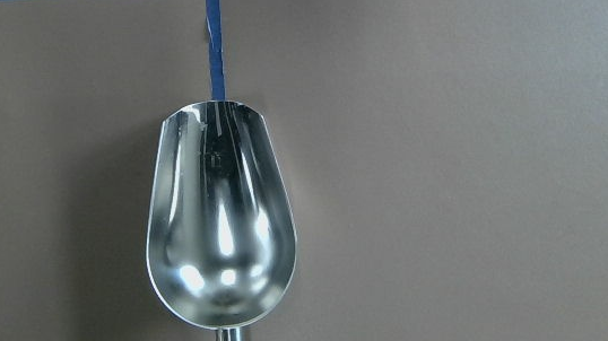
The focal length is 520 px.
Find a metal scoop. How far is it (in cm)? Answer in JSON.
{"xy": [220, 232], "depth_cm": 34.7}
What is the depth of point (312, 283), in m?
0.38
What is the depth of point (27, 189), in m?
0.38
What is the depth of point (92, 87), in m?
0.38
